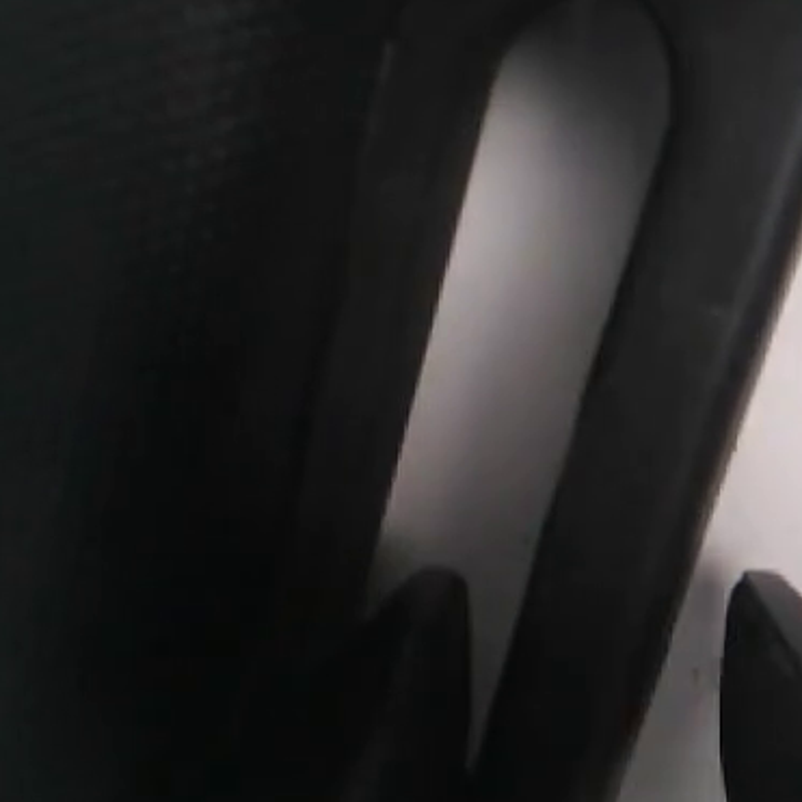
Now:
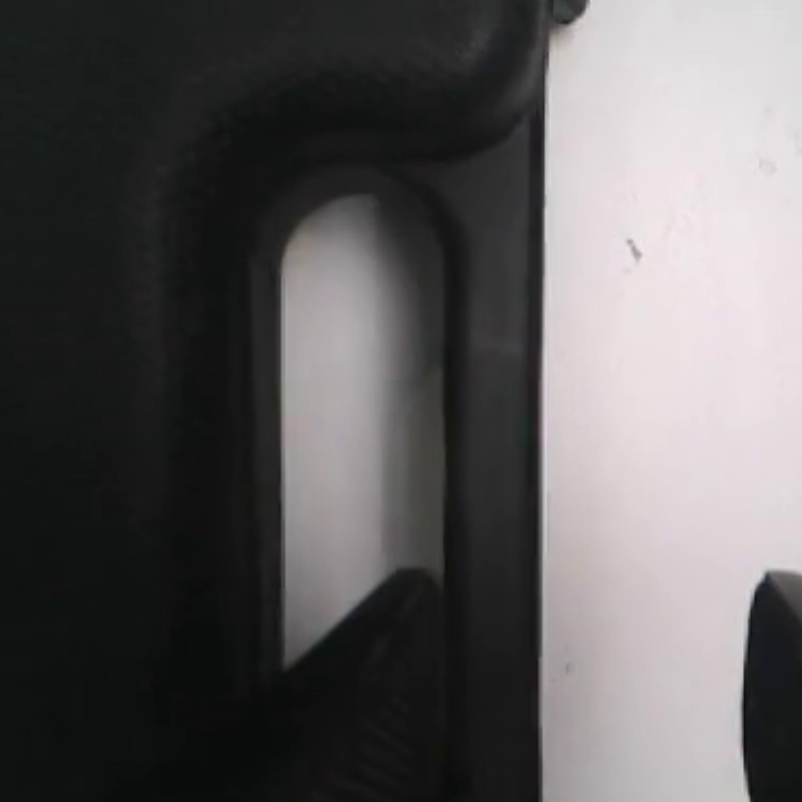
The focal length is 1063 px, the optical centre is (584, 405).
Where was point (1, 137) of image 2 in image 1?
out of view
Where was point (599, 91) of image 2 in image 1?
out of view
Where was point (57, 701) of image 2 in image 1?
out of view
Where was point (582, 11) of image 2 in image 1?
out of view
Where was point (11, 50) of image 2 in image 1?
out of view
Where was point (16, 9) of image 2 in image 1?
out of view
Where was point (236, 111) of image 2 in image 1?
out of view
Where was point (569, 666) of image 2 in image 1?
out of view
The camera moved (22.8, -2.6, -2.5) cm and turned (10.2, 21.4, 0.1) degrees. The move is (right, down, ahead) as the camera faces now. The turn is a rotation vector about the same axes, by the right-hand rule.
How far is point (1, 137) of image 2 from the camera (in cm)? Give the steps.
In image 1: out of view, so can't triangulate
Depth by eye ~ 12.1 cm
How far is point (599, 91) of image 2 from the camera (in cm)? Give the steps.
In image 1: out of view, so can't triangulate
Depth by eye ~ 18.3 cm
